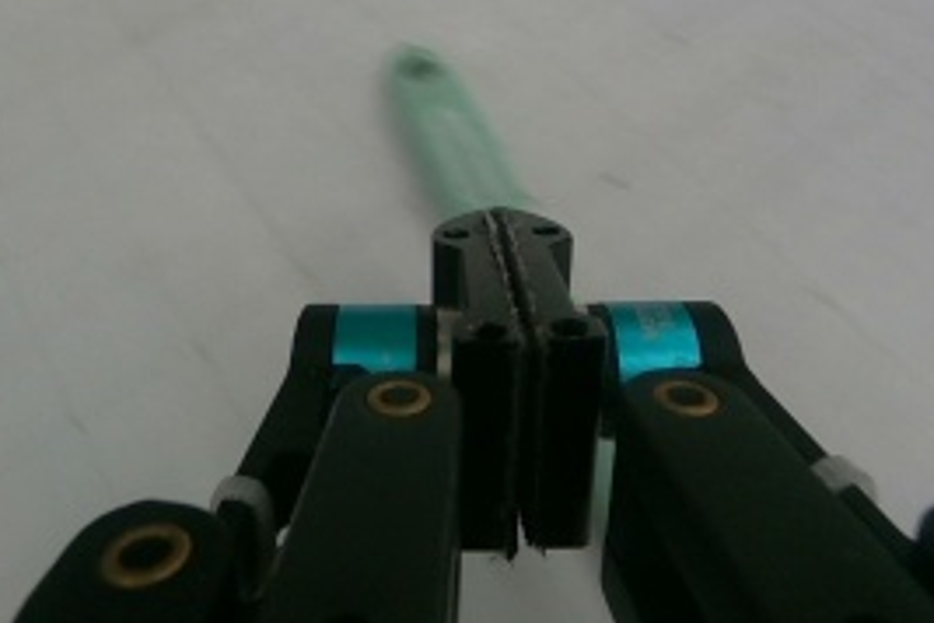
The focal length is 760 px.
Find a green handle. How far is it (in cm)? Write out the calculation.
Pixel: (449, 141)
Opposite edges: (409, 156), (485, 118)
Size in the image = sqrt((485 - 409)^2 + (156 - 118)^2) = 85 px
Physical size: about 1.8 cm
Distance from the camera = focal length * physical size / size in the image = 760 * 1.8 / 85 = 16.1 cm
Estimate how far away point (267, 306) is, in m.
0.140
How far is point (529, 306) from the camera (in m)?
0.082
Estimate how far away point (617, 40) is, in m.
0.164
